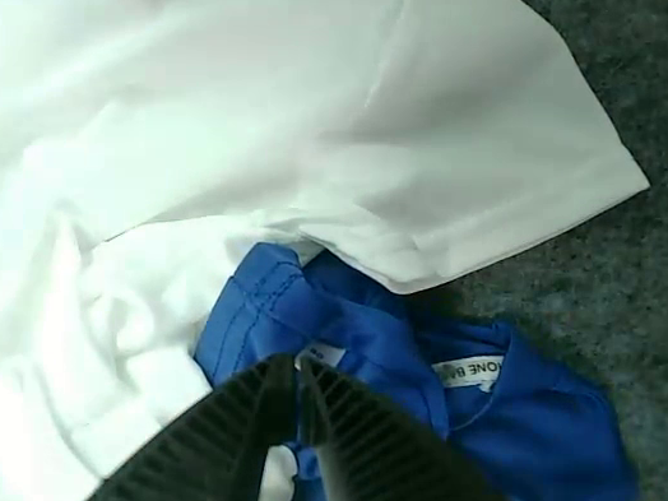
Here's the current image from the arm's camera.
The spot at (78, 124) has a depth from the camera of 18 centimetres.
The depth of the spot at (377, 162) is 18 centimetres.
Seen from the camera, the spot at (56, 23) lies at a depth of 17 centimetres.
From the lens, the spot at (627, 159) is about 19 centimetres away.
